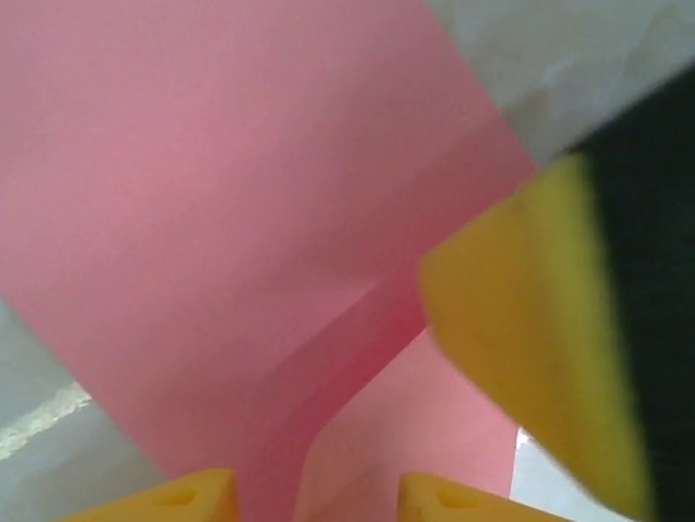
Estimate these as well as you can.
> Depth of the spot at (266, 175) from the viewer? Roughly is fine.
0.11 m
> Of the two, the spot at (327, 380) and the spot at (411, 493), which one is farther back?
the spot at (327, 380)
> Estimate depth: the spot at (218, 11). Roughly is fine.
0.11 m
> What distance separates the spot at (128, 456) from the camera? Roughly is fine.
0.10 m
> how far apart the spot at (82, 472) and the spot at (327, 380)
Roughly is fine.
0.05 m
> Range to the spot at (277, 503)? Roughly is fine.
0.11 m
> Estimate how far the spot at (218, 11) lies from the spot at (277, 503) in the physical scene. Roughly is fine.
0.10 m
